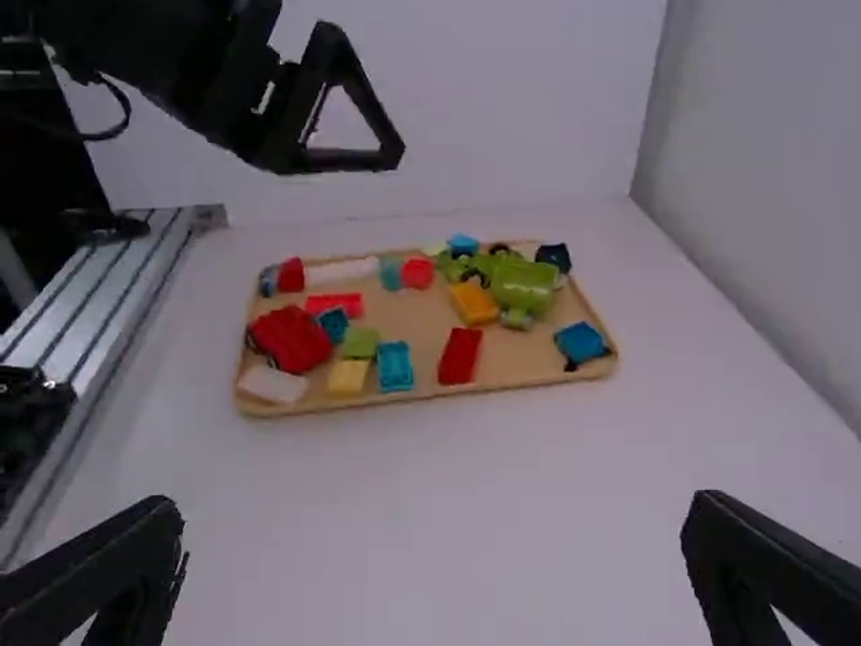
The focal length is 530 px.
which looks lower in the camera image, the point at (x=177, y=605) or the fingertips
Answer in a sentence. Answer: In the camera image, the point at (x=177, y=605) appears lower than the fingertips.
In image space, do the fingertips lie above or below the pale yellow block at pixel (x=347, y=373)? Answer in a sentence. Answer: In the image, the fingertips are below the pale yellow block at pixel (x=347, y=373).
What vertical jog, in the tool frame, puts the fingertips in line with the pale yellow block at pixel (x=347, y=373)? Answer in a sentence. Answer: The TCP, moving up or down in the gripper frame to center on the pale yellow block at pixel (x=347, y=373), needs to go 18.1 centimeters down.
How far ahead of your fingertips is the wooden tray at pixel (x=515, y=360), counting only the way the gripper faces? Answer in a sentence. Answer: In the gripper's forward direction, the gap from the tips to the wooden tray measures 39.5 centimeters.
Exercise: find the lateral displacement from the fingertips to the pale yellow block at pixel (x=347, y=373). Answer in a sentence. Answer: The side-to-side move that centers the gripper on the pale yellow block at pixel (x=347, y=373) is 8.2 centimeters to the left.
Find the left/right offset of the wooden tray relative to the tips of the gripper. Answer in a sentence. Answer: The lateral move that lines the hand up with the wooden tray is 8.1 centimeters to the right.
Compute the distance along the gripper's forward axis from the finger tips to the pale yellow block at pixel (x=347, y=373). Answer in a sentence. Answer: The forward distance from the fingertips along the tool axis to the pale yellow block at pixel (x=347, y=373) is 35.8 centimeters.
